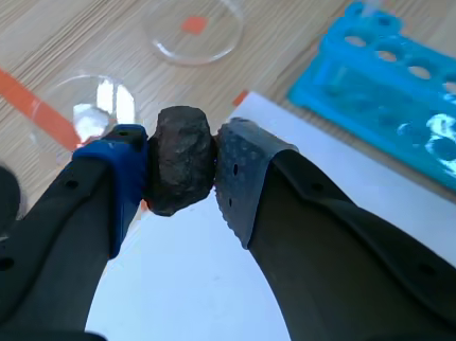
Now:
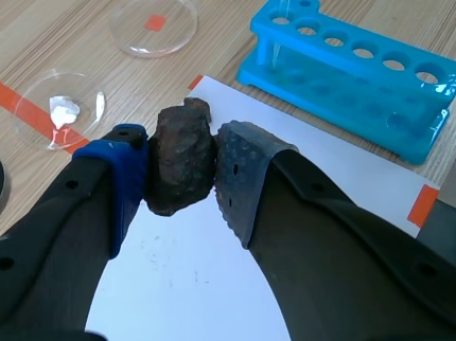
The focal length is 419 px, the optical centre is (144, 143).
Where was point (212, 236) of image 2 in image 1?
[261, 284]
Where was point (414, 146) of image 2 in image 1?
out of view
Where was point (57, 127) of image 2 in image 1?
[82, 140]
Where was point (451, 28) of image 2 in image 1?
out of view
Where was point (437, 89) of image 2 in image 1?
out of view
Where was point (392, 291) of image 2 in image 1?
on the gripper
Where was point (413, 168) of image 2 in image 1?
out of view
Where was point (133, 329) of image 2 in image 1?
out of view
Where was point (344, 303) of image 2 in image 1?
on the gripper
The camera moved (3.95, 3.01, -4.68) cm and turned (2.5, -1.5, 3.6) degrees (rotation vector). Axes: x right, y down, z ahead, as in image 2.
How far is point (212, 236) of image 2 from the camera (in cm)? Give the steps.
Match in image 1: (261, 284)
Lens distortion: small
With the camera's turn undone = (261, 284) rotated by (-2.5, 1.5, -3.6) degrees = (284, 298)
Disparity in x = 284 - 212 = 72 px
Pixels from centre = 284 - 144 = 140 px
Depth = (focal length × move right - pixels from centre × move ahead) / disparity = (419 × 3.95 - 140 × (-4.68)) / 72 = (1655.05 - (-655.2)) / 72 = 2310.25 / 72 = 32.1 cm
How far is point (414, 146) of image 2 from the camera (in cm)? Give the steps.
Match in image 1: out of view, so can't triangulate
Estimated depth ≈ 31.5 cm
